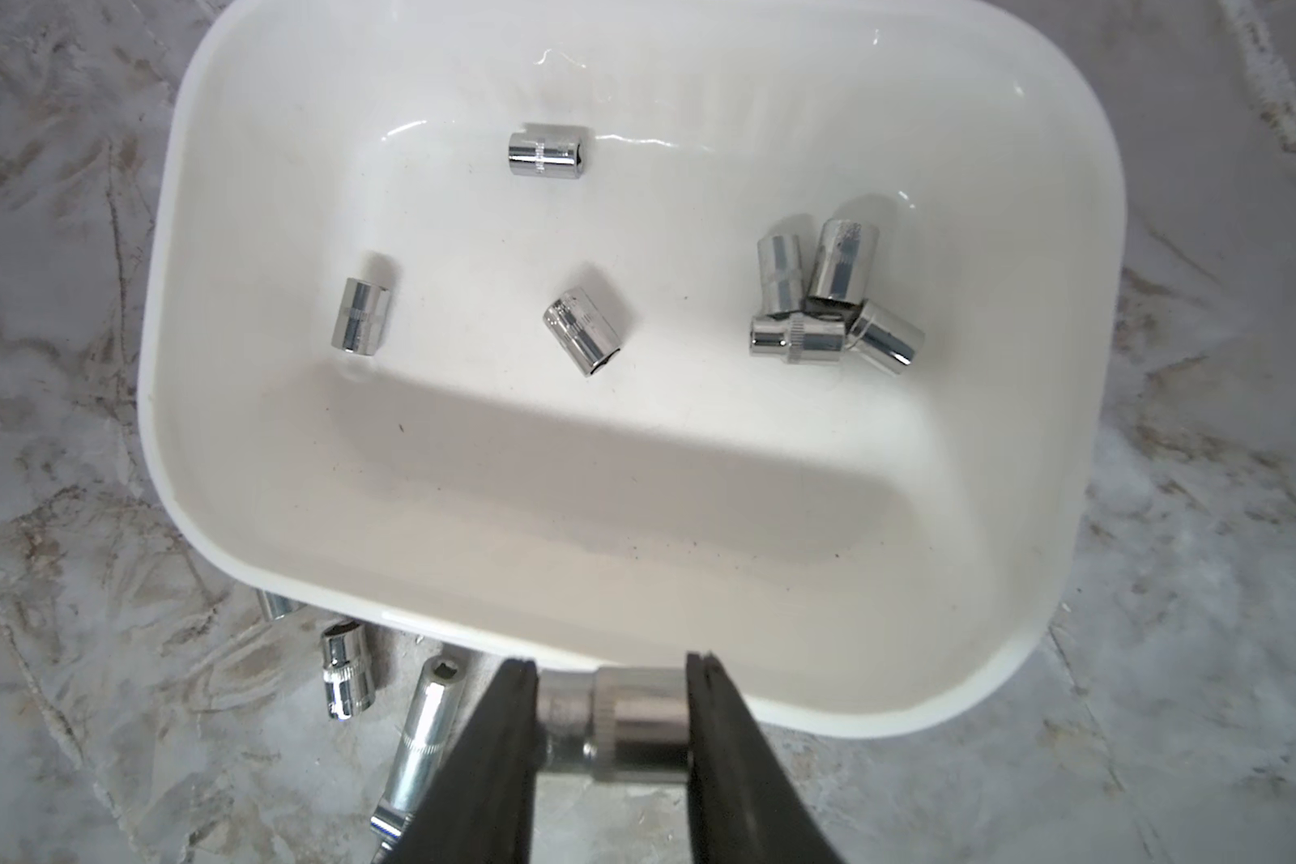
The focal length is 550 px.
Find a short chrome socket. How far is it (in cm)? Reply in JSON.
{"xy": [637, 721], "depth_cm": 7.8}
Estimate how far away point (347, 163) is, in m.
0.208
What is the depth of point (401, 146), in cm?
21.2
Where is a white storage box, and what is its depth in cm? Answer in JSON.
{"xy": [1025, 632], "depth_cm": 12.4}
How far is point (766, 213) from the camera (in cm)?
19.3
